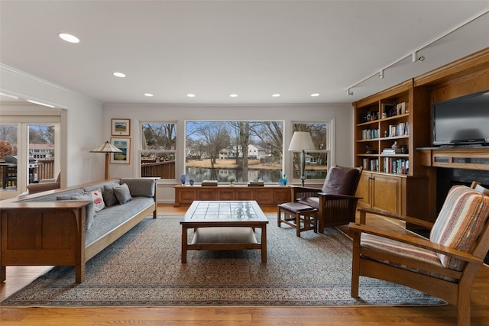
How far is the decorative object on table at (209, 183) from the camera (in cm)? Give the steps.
Edge pixels: (201, 183), (217, 183)
Real size ≈ 37.0 cm
Size in pixels = 217 - 201 = 16 px
Focal length ≈ 230 px
Distance = focal length * real size / size in pixels = 230 * 37.0 / 16 = 531.9 cm
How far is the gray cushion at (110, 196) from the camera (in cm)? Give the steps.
Edge pixels: (110, 183), (110, 206)
Real size ≈ 34.0 cm
Size in pixels = 206 - 183 = 23 px
Distance = focal length * real size / size in pixels = 230 * 34.0 / 23 = 340.0 cm
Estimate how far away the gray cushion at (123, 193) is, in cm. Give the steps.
Edge pixels: (119, 184), (126, 203)
Real size ≈ 29.3 cm
Size in pixels = sqrt((126 - 119)^2 + (203 - 184)^2) = 20 px
Distance = focal length * real size / size in pixels = 230 * 29.3 / 20 = 336.9 cm
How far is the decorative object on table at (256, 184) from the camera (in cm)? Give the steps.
Edge pixels: (248, 183), (264, 183)
Real size ≈ 36.9 cm
Size in pixels = 264 - 248 = 16 px
Distance = focal length * real size / size in pixels = 230 * 36.9 / 16 = 530.4 cm
